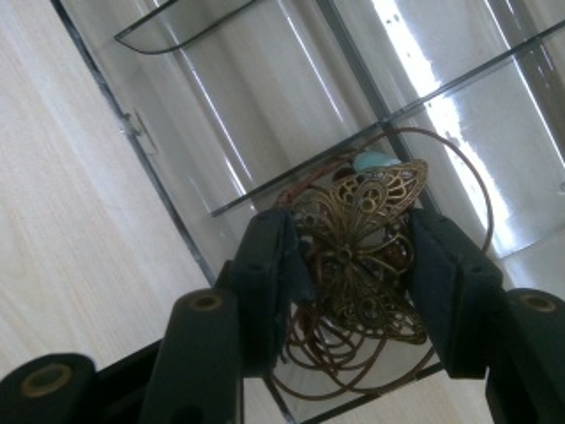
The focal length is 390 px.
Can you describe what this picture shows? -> A dark gripper is holding or reaching around a bronze-coloured filigree ornament with brown cord, over a clear divided container on a pale wood-look surface.
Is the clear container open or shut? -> Open
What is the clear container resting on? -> The clear container is on a pale wood-look surface.
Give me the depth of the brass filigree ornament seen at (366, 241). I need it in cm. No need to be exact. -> 10
